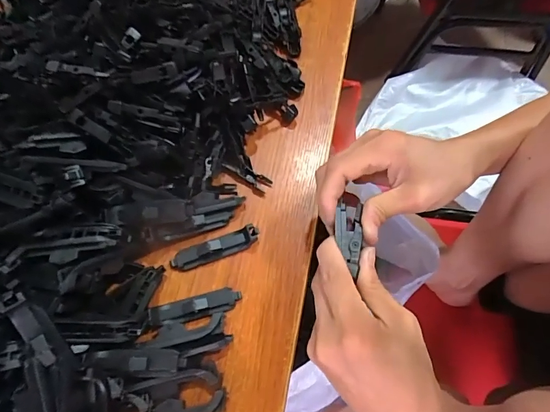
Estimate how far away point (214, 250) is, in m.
0.30
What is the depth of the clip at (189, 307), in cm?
29.2
